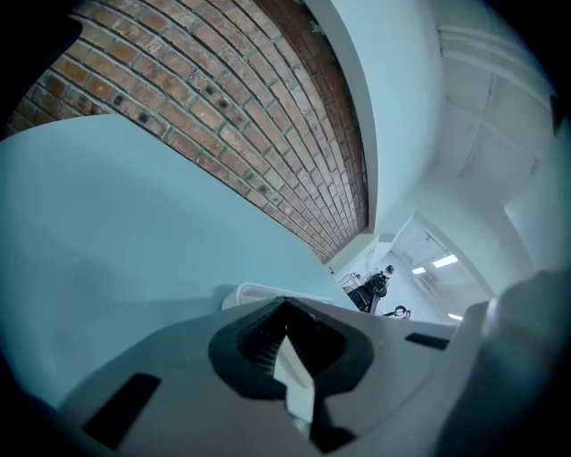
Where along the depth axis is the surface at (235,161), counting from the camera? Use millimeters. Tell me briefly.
The depth is 461mm.
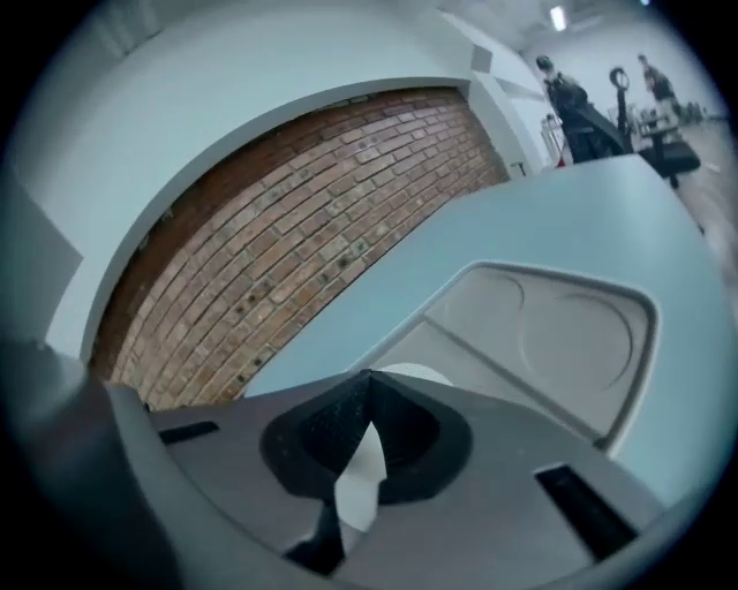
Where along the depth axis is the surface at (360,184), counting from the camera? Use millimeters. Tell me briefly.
The depth is 664mm.
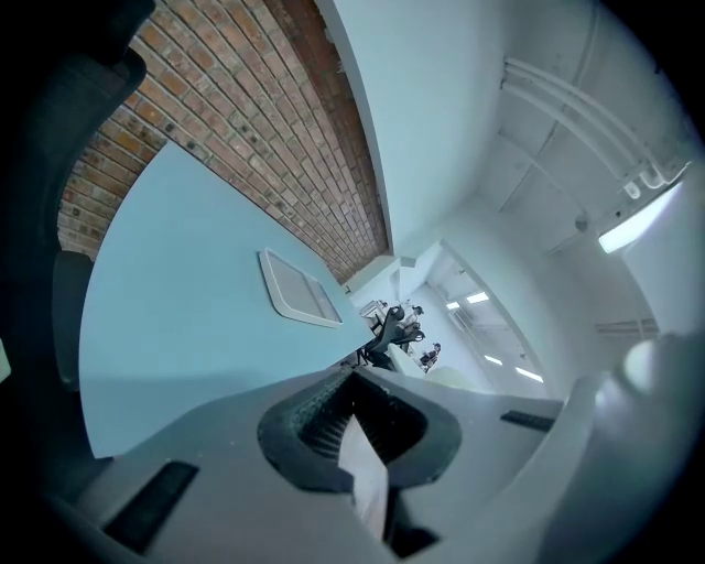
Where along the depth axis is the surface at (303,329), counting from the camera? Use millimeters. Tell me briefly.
The depth is 413mm.
